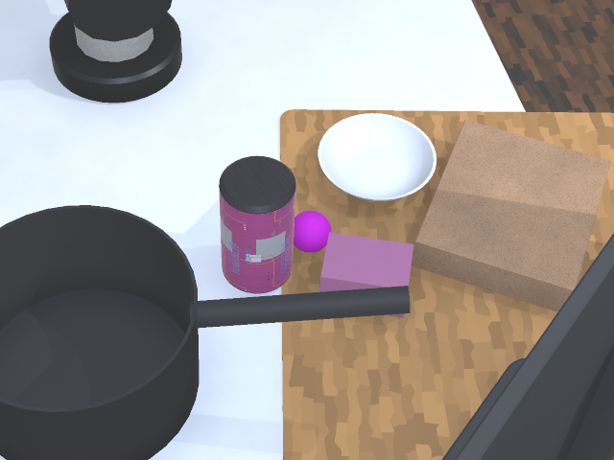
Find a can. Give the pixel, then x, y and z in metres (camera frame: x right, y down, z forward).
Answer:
(257, 223), at (-0.042, -0.005, 0.962)

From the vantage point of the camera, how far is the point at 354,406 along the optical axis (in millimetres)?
973

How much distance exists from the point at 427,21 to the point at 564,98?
1.37 metres

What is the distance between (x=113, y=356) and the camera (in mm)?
994

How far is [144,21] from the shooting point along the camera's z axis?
113.8 cm

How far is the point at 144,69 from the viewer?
46.53 inches

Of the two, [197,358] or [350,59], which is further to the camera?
[350,59]

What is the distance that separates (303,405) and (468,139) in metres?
0.33

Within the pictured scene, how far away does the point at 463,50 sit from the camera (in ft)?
4.17

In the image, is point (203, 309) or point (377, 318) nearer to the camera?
point (203, 309)

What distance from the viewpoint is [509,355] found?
39.85 inches

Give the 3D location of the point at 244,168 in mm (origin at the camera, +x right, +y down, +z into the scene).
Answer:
(-54, -53, 978)

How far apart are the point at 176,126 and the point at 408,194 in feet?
0.85

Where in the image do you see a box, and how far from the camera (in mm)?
[511,216], 1066 mm

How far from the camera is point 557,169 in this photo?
1106mm

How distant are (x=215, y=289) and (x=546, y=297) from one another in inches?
11.92

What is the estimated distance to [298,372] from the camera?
99.3cm

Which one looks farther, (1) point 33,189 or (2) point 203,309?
(1) point 33,189

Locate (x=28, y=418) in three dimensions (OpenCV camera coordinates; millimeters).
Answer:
(-207, 140, 842)
